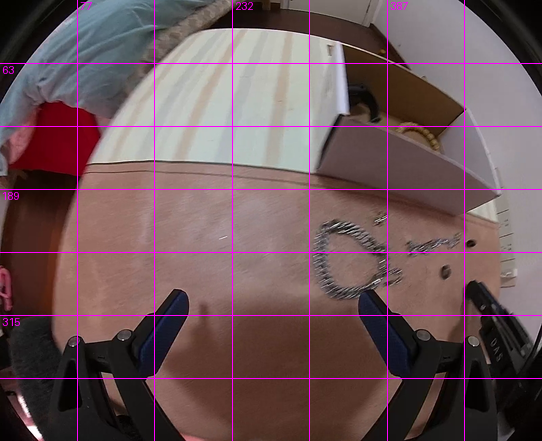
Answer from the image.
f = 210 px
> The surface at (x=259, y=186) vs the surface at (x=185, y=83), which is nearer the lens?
the surface at (x=259, y=186)
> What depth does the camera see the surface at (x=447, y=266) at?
roughly 15.5 cm
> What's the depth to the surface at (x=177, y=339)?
roughly 12.8 cm
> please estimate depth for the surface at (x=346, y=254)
roughly 15.2 cm
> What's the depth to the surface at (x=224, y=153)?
roughly 16.7 cm
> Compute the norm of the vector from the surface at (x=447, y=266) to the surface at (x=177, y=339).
roughly 25.7 cm
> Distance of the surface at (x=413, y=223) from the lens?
roughly 16.3 cm
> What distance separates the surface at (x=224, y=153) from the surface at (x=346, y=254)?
roughly 12.9 cm
